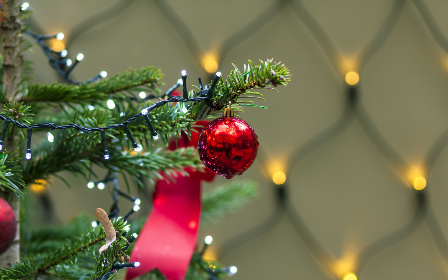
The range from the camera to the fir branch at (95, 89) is 53.0 cm.
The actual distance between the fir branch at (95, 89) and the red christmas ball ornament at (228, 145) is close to 20.4 cm.
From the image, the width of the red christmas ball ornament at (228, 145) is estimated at 5.8 cm.
